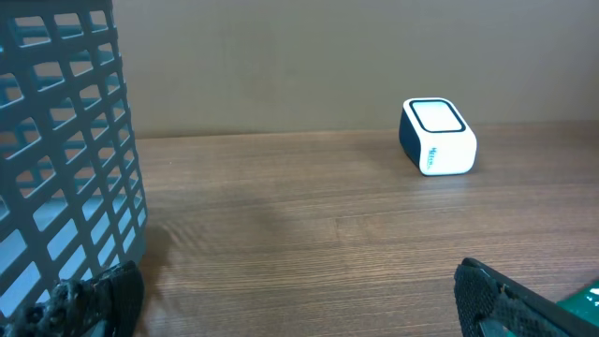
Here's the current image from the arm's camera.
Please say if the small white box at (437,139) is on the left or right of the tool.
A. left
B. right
B
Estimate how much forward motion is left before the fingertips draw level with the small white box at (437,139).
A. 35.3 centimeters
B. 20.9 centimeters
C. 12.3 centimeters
A
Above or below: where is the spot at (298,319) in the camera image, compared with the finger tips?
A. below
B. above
A
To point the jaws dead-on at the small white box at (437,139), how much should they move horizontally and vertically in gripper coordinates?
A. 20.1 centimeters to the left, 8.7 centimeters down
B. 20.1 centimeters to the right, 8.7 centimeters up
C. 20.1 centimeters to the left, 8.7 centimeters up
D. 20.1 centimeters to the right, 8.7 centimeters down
D
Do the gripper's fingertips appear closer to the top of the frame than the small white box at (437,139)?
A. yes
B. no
B
